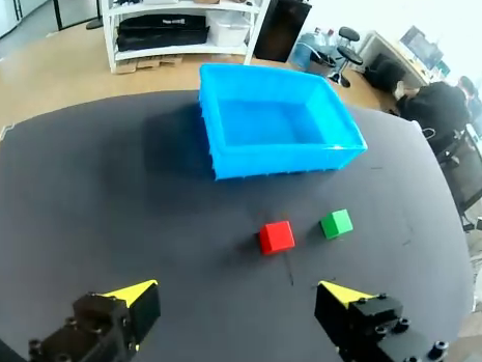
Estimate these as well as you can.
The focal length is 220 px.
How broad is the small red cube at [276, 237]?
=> 3.7cm.
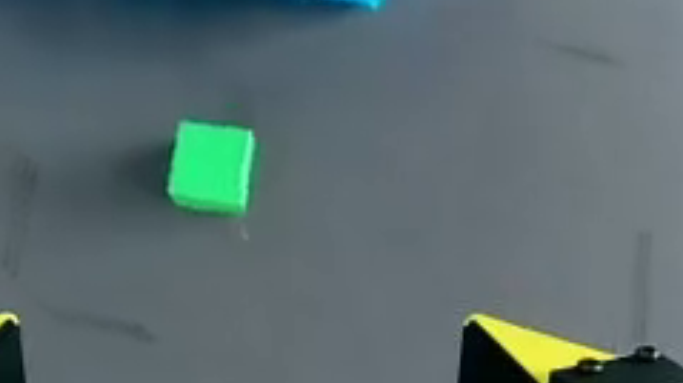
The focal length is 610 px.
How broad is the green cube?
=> 3.0cm.
